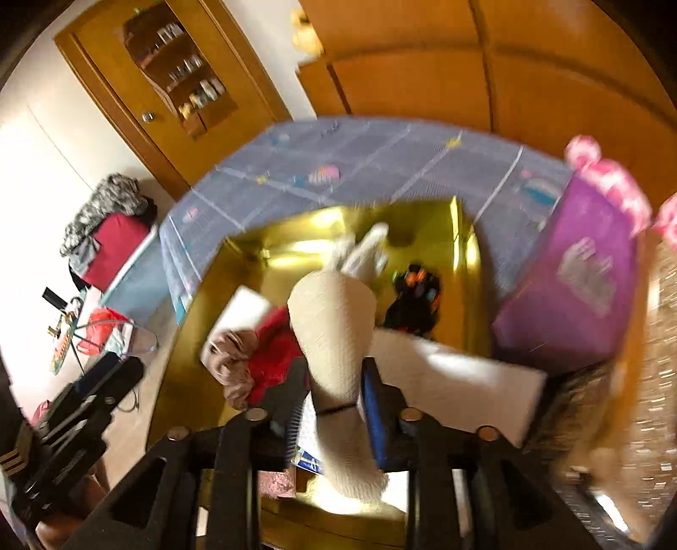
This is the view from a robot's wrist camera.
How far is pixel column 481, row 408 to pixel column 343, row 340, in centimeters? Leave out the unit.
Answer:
7.2
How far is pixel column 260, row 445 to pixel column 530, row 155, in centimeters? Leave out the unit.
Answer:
43.2
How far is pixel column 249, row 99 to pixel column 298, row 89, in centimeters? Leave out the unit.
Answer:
36.7
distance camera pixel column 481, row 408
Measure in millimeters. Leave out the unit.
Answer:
97
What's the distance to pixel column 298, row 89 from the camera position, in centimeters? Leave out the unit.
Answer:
131.3
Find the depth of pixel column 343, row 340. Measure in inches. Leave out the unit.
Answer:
4.1
